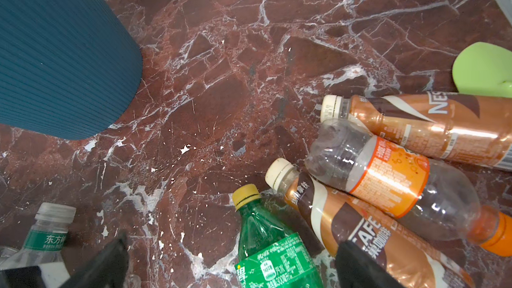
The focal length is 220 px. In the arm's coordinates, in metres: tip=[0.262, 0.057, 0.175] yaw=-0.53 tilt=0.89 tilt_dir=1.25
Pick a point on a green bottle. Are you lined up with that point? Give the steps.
Green bottle: pixel (279, 265)
Where the gripper would land, going straight down: (264, 234)
Gap right in the picture ≈ 0.013 m
Gap up in the picture ≈ -0.024 m
Picture right, in the arm's axes = (cos(yaw), sin(yaw)) = (cos(-0.53), sin(-0.53)) = (0.863, -0.506)
Picture up, in the arm's axes = (-sin(yaw), cos(yaw)) = (0.506, 0.863)
Move = gap right × picture right + gap up × picture up = 0.013 × (0.863, -0.506) + (-0.024) × (0.506, 0.863) = (-0.001, -0.027) m
Target = tip + move = (0.262, 0.057) + (-0.001, -0.027) = (0.261, 0.030) m
Distance to move = √((-0.001)² + (-0.027)²) = 0.027 m
Lined up (within 0.02 m)? 0.027 ≥ 0.02, so no
